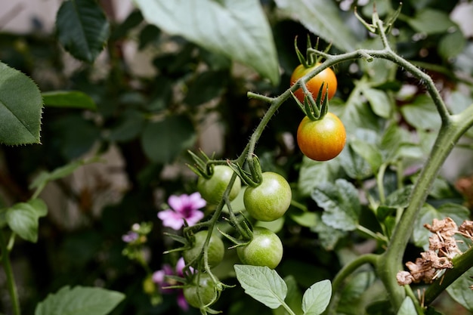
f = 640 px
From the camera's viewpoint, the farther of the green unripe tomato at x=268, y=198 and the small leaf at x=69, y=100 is the small leaf.
